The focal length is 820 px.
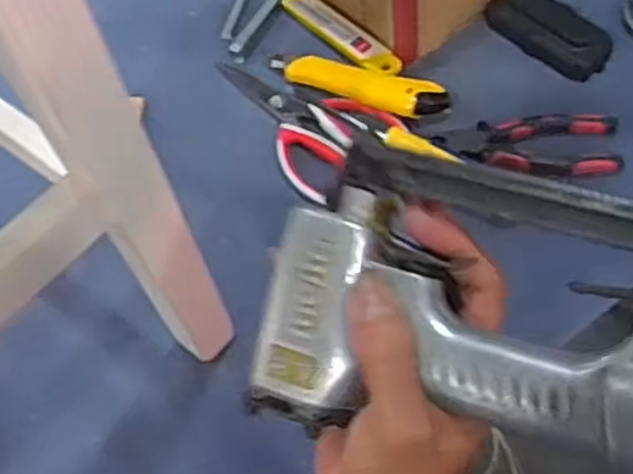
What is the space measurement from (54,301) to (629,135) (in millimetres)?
556

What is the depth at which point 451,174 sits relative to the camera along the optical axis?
33.7cm

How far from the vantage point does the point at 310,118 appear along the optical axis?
0.669m

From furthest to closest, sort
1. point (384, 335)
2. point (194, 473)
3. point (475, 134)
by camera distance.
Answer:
1. point (475, 134)
2. point (194, 473)
3. point (384, 335)

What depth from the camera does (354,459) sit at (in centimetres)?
34.5

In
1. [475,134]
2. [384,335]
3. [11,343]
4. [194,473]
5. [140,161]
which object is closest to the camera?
[384,335]

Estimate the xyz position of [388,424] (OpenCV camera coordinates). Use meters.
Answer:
(0.029, 0.074, 0.323)

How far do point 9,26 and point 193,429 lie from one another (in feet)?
0.987

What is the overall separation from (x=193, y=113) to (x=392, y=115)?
171mm

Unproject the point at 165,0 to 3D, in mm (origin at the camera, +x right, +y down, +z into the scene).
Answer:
(-143, -225, 787)

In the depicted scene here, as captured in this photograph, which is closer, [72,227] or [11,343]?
[72,227]

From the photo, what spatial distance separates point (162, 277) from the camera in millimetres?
472

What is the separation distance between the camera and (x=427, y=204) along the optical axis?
35.0 centimetres

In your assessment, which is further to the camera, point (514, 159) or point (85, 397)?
point (514, 159)

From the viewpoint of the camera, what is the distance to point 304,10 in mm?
729

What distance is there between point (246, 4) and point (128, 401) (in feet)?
1.284

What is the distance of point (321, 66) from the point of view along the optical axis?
0.697 m

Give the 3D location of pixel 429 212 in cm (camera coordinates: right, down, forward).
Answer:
(4.9, -1.1, 35.1)

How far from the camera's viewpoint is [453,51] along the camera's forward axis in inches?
27.86

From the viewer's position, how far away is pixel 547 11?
69.7 centimetres

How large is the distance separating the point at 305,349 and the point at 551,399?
102 mm

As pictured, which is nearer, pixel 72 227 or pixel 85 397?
pixel 72 227

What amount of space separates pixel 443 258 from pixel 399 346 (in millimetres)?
46
